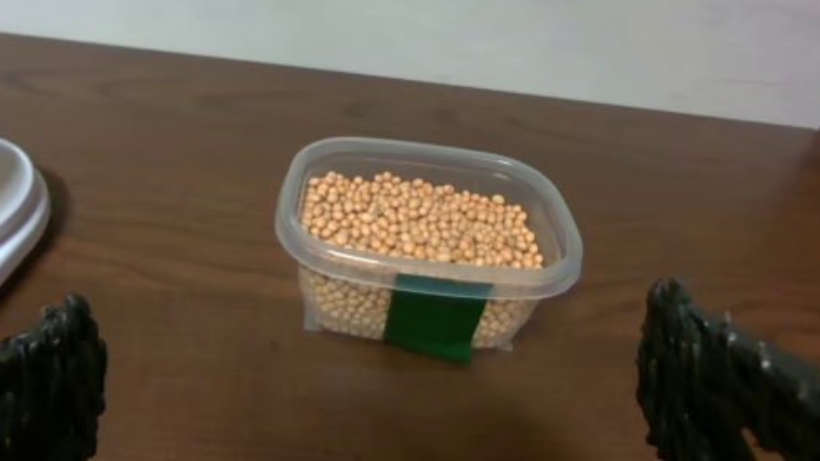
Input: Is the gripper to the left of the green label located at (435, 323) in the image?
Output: Yes.
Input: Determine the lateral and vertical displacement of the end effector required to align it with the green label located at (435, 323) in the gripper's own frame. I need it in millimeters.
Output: right: 38, down: 121
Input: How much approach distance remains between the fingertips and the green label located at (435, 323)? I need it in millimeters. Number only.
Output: 145
